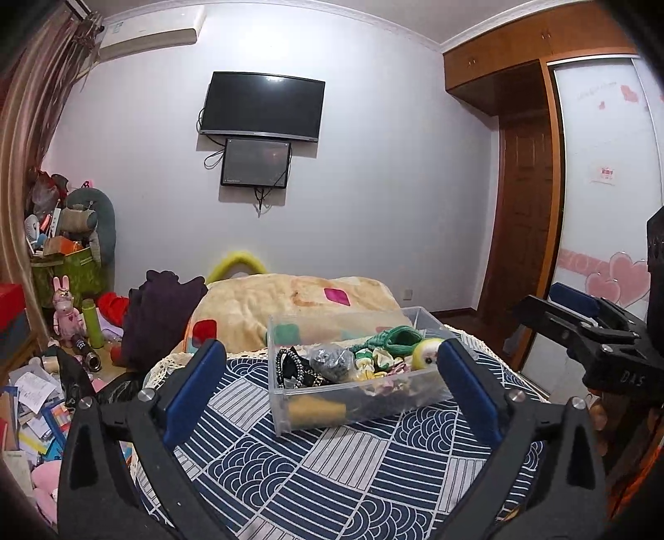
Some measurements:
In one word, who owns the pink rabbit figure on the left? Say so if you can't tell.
Unknown
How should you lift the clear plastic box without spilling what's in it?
Grip opposite sides and keep it level
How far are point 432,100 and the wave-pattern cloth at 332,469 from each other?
2.29 m
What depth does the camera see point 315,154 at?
1.51 m
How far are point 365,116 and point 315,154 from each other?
0.47 m
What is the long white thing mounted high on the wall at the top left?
An air conditioner
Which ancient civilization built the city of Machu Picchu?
The Inca
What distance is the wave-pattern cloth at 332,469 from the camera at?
0.20 m
